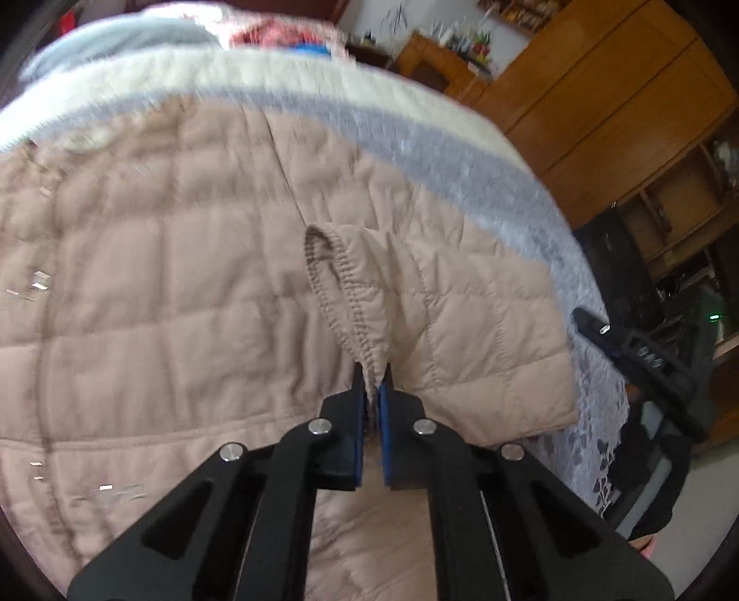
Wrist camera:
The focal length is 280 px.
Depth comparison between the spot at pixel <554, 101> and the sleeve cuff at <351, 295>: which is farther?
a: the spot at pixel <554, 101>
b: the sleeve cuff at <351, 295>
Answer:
a
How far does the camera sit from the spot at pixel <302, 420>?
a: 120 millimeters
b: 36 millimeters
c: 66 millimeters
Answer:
a
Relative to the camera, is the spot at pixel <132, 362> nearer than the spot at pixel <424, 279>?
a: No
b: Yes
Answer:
b
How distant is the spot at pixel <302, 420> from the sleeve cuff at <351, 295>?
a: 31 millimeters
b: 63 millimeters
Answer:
b
